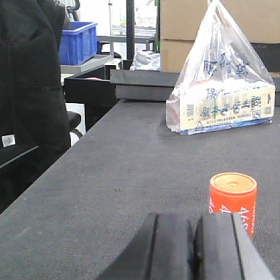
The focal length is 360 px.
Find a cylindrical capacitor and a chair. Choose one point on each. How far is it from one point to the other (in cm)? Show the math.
Cylindrical capacitor: at (232, 202), depth ≈ 33.4 cm
Chair: at (6, 85), depth ≈ 93.4 cm
Offset in the image plane ≈ 54.2 cm
Depth offset = 93.4 − 33.4 = 60.0 cm
Distance = √(offset in the image plane² + depth offset²) = √(54.2² + 60.0²) = 80.9 cm
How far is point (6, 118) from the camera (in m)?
0.95
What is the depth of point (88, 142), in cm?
65.2
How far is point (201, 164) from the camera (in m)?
0.56
